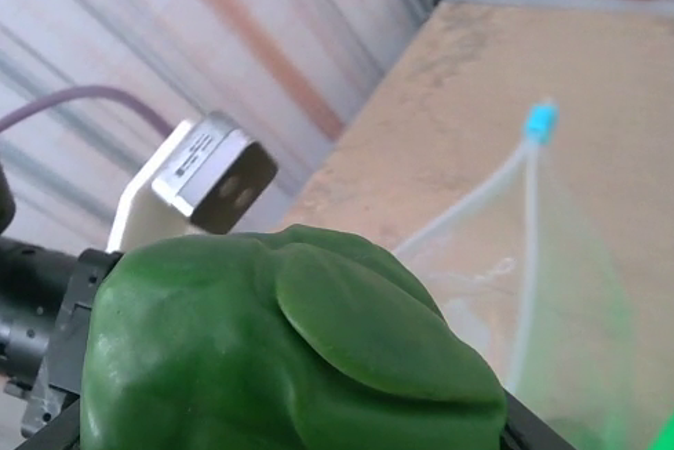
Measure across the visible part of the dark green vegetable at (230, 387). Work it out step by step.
Physical size: about 5.8 cm
Edge pixels: (83, 387), (499, 387)
Size in the image = 499 - 83 = 416 px
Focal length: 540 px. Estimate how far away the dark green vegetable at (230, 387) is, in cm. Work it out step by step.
Depth = focal length * physical size / size in the image = 540 * 5.8 / 416 = 7.5 cm
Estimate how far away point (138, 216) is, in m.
0.208
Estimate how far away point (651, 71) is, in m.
0.535
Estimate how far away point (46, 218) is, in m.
0.636
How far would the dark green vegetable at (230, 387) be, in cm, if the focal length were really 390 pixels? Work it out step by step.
Depth = focal length * physical size / size in the image = 390 * 5.8 / 416 = 5.4 cm
